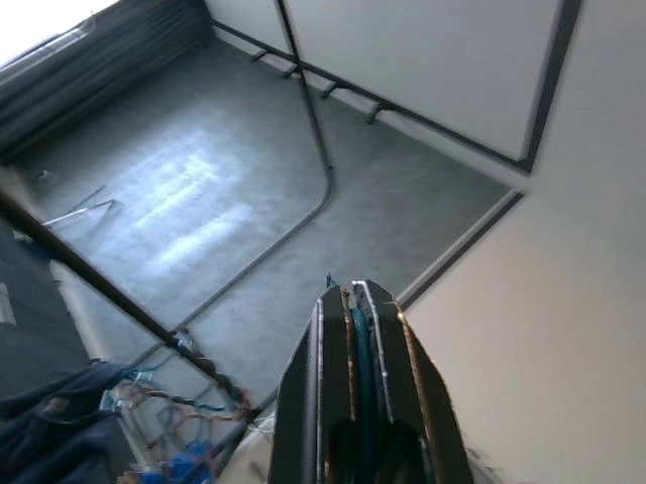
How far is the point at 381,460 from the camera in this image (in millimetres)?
69

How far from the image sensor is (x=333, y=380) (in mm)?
73

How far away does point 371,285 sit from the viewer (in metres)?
0.101

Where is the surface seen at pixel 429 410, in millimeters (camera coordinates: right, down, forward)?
(17, 29, 70)

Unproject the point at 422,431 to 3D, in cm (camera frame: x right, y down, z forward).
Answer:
(1.5, 3.1, 6.6)

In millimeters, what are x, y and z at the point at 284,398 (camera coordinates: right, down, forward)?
(-8, 30, 76)

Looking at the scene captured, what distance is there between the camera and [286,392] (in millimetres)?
77

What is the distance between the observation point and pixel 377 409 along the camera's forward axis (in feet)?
0.236

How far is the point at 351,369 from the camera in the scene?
0.248 feet

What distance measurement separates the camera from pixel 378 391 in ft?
0.240

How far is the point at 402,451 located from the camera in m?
0.067

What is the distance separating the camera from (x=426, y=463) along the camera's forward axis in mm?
64
